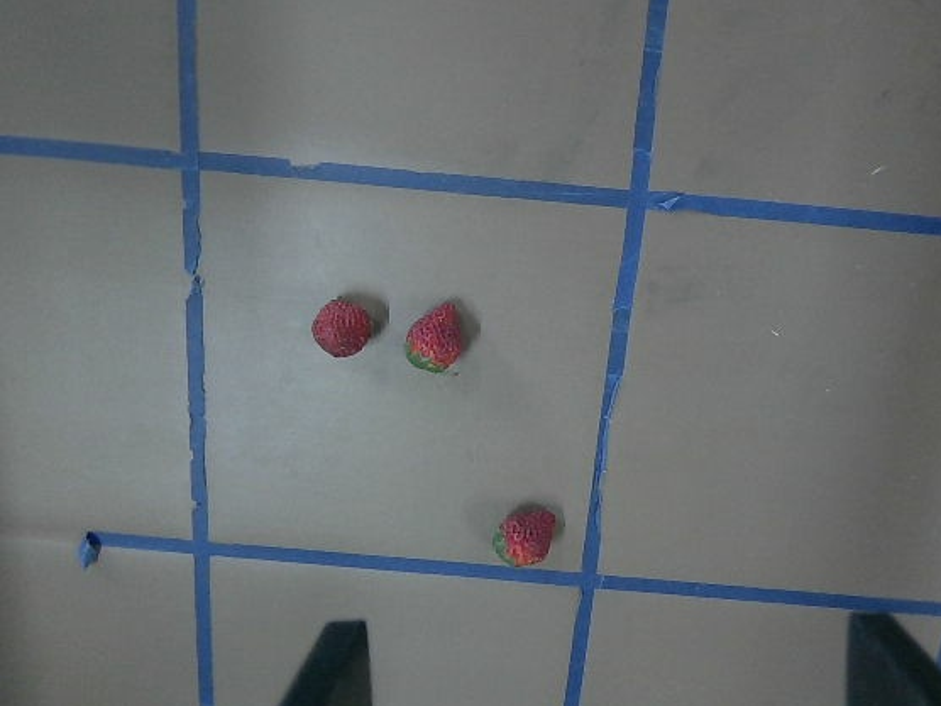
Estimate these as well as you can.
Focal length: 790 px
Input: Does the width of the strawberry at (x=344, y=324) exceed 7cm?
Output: No.
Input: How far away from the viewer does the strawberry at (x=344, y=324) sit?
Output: Roughly 421mm.
